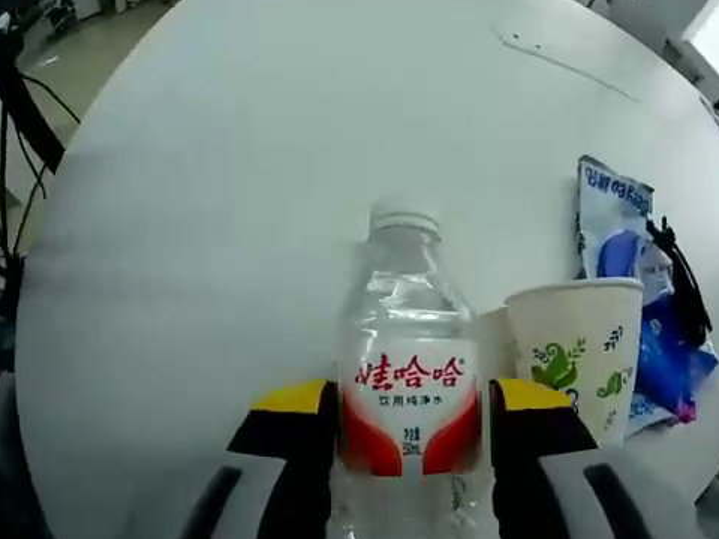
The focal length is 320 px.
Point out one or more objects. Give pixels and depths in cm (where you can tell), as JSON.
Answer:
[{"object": "table", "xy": [268, 128], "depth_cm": 20.0}, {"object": "blue packet", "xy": [617, 247], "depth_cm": 17.8}, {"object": "paper cup", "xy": [580, 355], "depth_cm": 10.4}, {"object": "upright water bottle", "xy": [406, 397]}]

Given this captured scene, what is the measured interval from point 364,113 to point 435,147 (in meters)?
0.058

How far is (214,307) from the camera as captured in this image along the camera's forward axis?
156 millimetres

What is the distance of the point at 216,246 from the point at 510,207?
0.188 meters

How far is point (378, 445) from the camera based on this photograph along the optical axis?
87 millimetres

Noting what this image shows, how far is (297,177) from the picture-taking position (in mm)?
188

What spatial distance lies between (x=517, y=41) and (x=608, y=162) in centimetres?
21.4

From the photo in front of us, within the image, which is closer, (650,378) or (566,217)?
(650,378)

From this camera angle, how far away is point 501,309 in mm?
169

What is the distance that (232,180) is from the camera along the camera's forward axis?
18.3 cm

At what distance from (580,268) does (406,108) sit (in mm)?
174

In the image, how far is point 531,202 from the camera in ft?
0.656

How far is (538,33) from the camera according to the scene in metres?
0.331

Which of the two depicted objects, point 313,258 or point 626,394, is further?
point 313,258

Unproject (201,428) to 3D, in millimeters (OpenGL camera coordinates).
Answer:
(-84, -81, -134)

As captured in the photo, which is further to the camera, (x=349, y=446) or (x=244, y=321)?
(x=244, y=321)

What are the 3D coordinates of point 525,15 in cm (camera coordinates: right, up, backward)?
(26.3, 43.3, -35.6)

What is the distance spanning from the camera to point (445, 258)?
0.583 ft
